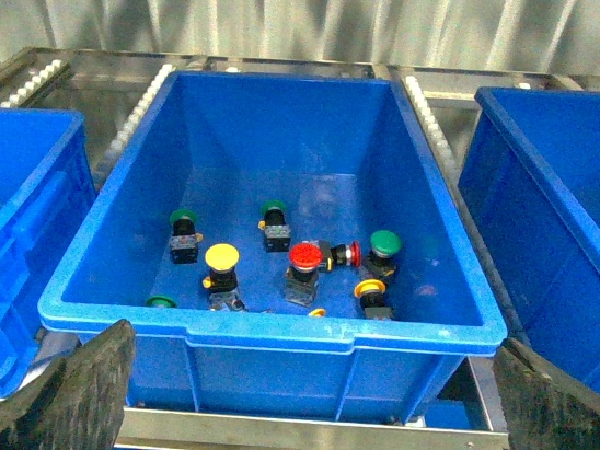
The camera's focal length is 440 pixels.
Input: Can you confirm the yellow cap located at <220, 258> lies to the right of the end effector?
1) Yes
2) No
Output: 2
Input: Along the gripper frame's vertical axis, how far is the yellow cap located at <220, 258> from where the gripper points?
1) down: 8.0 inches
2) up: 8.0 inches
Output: 1
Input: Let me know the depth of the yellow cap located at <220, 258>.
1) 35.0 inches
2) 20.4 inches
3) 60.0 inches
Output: 2
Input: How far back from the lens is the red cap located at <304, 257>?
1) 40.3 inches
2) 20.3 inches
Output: 2
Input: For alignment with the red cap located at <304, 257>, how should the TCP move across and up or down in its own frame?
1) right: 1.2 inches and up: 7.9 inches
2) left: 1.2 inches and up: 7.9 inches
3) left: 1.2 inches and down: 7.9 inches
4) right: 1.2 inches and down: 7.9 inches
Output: 4
